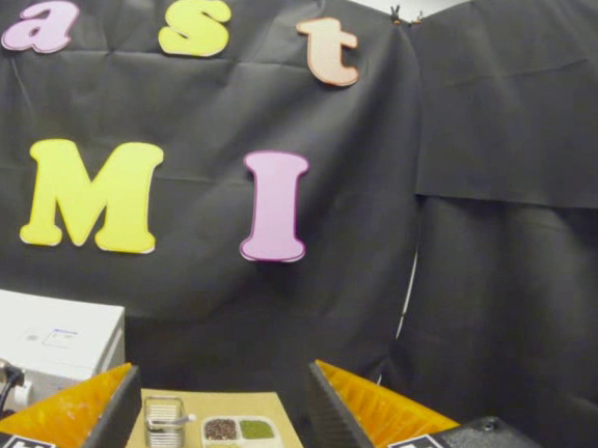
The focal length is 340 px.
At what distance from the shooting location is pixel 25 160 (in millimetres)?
623

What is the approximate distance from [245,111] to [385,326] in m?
0.797

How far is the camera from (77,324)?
472mm

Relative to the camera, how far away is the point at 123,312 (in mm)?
594

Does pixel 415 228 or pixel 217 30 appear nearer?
pixel 217 30

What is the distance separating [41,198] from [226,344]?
2.158 ft

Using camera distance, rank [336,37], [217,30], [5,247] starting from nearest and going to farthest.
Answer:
[5,247]
[217,30]
[336,37]

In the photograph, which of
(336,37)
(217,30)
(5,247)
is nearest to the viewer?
(5,247)

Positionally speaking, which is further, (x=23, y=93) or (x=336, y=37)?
(x=336, y=37)

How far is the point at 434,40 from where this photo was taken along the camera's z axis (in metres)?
0.904

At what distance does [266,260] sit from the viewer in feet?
2.745

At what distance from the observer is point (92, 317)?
518 millimetres

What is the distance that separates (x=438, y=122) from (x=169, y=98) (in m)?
0.770

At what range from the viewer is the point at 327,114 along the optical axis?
0.877 m

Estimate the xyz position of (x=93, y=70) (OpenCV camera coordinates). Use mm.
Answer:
(-507, -485, 672)

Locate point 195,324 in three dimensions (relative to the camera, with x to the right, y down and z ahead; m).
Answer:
(-0.256, 0.293, 0.786)

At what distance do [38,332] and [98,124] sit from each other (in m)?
0.587

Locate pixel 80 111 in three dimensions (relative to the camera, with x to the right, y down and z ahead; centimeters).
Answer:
(-53.2, -34.3, 66.9)

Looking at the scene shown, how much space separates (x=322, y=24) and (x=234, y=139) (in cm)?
55.2

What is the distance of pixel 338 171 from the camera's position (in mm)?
883

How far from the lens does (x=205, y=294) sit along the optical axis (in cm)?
79.2

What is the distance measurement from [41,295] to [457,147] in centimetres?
121.2
